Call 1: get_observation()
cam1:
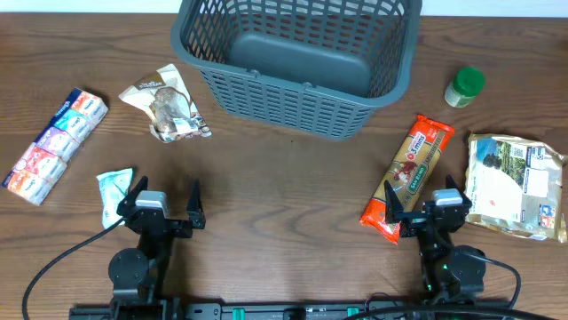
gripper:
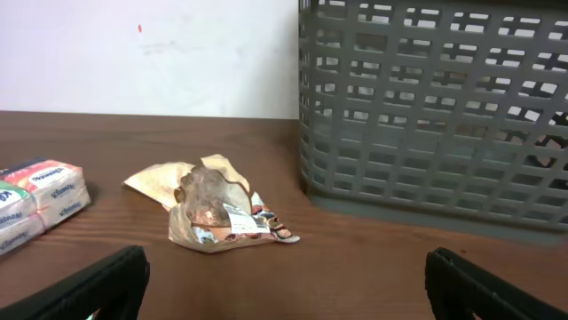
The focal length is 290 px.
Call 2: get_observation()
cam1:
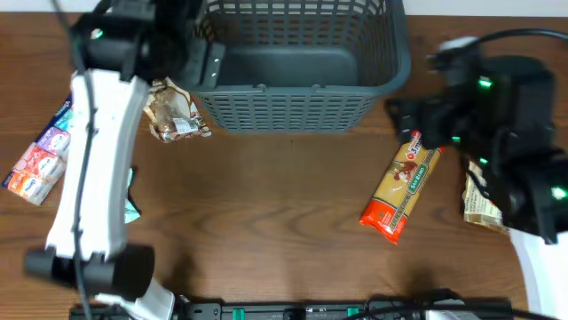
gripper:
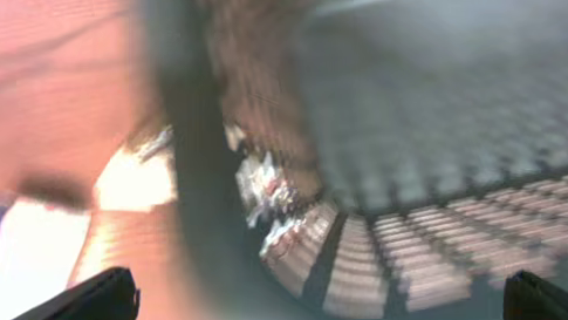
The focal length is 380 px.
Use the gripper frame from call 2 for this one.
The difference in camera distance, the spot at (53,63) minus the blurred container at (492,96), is 11.2 centimetres.
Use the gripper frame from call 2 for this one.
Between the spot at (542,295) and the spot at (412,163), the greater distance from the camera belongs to the spot at (412,163).
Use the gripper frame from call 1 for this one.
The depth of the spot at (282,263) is 30.1 centimetres.
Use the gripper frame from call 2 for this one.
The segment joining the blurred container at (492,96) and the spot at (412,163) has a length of 10.4 centimetres.
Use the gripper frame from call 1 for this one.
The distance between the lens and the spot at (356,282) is 28.8 centimetres.
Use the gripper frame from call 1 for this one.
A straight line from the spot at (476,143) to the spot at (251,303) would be 26.0 centimetres long.
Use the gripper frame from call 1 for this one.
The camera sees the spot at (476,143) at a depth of 27.4 centimetres.
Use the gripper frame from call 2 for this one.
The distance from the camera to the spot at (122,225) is 43.1 centimetres.
